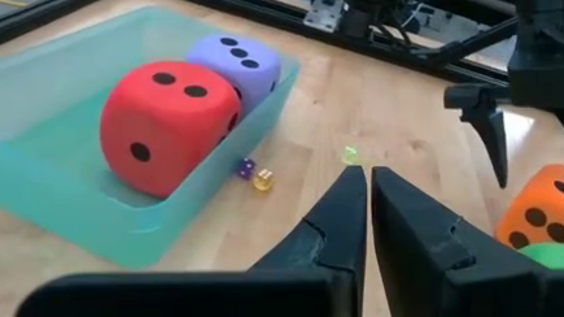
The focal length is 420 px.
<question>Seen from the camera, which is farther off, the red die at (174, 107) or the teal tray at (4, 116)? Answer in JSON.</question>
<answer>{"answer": "teal tray"}</answer>
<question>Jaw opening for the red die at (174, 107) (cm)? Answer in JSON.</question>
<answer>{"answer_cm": 10}</answer>
